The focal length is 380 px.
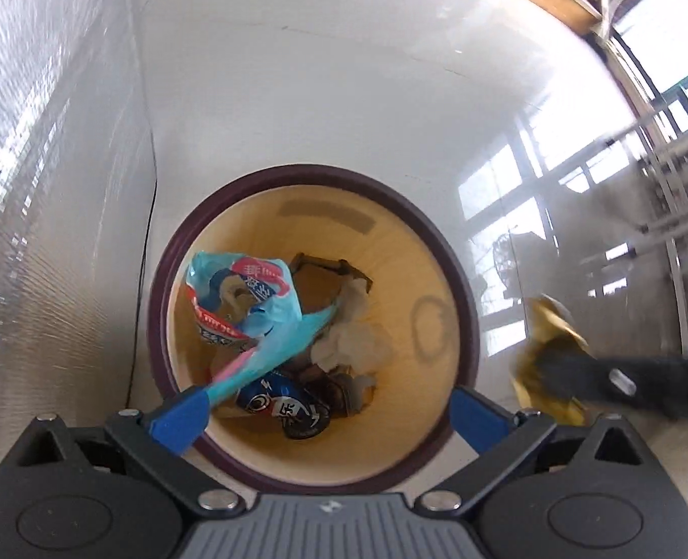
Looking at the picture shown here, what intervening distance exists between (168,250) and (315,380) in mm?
216

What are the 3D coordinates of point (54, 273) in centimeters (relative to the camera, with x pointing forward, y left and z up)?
(16.8, 16.4, 0.6)

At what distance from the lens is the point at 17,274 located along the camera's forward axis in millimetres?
122

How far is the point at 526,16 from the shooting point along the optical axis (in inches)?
52.17

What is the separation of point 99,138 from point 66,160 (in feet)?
0.21

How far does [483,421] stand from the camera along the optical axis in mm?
107

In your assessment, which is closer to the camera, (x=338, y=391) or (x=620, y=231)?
(x=338, y=391)

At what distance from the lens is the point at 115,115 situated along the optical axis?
0.780ft

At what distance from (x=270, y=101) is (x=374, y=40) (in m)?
0.37

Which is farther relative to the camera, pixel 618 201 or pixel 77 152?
pixel 618 201

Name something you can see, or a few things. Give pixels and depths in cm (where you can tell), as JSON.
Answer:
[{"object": "crushed blue can", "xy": [284, 404], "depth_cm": 34.3}, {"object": "teal snack wrapper", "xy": [249, 298]}, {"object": "round bin", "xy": [467, 338], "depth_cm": 29.5}]

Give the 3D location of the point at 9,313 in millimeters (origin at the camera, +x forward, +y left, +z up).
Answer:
(116, 147, -12)

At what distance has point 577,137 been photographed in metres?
1.02

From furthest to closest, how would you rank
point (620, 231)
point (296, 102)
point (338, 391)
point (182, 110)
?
point (620, 231), point (296, 102), point (182, 110), point (338, 391)

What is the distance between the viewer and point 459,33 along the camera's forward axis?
37.56 inches

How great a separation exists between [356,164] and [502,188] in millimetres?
348

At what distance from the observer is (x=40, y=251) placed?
0.477ft

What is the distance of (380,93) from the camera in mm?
717
